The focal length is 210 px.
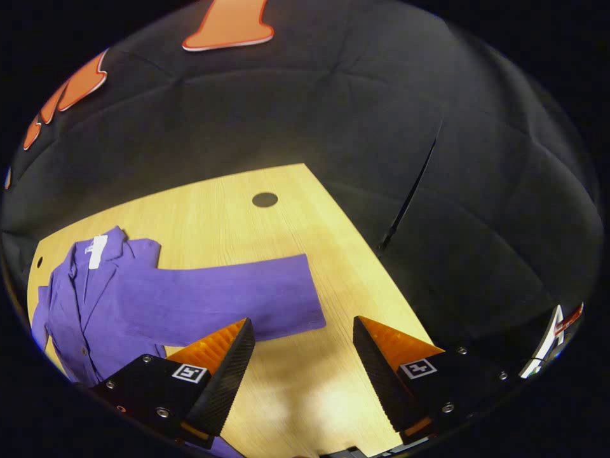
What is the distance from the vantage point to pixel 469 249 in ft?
1.681

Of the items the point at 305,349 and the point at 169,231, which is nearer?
the point at 305,349

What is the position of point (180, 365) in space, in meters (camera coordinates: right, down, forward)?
(-0.057, 0.071, 0.059)

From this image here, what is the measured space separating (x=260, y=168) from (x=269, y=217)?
19.4cm

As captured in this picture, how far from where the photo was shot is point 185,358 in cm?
7.2

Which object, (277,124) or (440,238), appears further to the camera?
(440,238)

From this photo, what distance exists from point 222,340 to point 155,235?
34.3 centimetres

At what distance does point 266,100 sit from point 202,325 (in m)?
0.451

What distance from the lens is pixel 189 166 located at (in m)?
0.404

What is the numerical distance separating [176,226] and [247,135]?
26.6 cm

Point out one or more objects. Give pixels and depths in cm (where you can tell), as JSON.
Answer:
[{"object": "counter", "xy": [246, 229], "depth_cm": 35.7}, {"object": "garment", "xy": [100, 305]}, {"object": "white tag", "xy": [97, 251]}]

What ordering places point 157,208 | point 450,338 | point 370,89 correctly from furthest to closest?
point 450,338, point 157,208, point 370,89

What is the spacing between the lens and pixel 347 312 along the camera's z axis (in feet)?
0.821

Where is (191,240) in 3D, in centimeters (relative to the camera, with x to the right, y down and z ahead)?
(-20.5, 2.2, 32.6)

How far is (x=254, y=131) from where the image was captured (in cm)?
38.6

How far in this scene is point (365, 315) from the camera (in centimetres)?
24.6

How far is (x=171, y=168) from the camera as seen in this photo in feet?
1.258

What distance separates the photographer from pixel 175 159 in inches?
14.50
